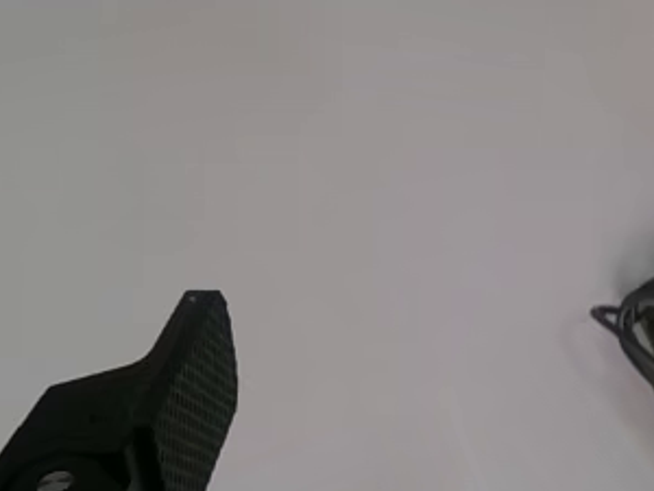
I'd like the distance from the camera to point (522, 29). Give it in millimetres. 341
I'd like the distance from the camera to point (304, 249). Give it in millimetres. 317
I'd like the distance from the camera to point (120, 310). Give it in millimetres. 311
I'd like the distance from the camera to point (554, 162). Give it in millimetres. 326
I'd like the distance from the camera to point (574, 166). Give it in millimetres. 326
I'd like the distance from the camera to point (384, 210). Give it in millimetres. 321
